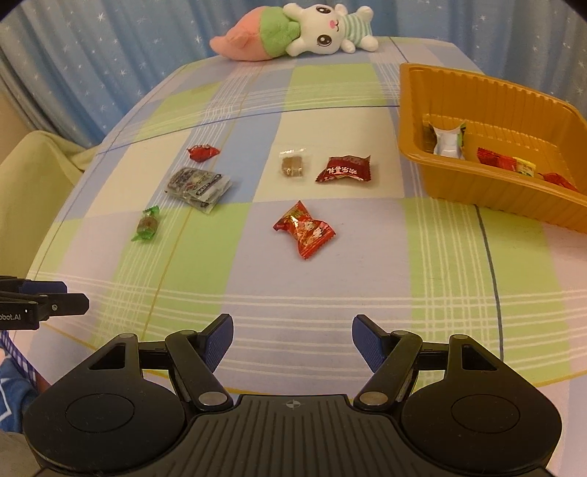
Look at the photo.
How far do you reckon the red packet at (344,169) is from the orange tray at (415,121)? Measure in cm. About 8.2 cm.
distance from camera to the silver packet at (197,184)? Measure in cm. About 26.9 cm.
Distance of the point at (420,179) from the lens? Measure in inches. About 9.4 in.
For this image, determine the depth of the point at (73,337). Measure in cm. About 22.7 cm.
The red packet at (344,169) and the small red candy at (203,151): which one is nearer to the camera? The red packet.
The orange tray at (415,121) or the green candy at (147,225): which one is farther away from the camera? The green candy.
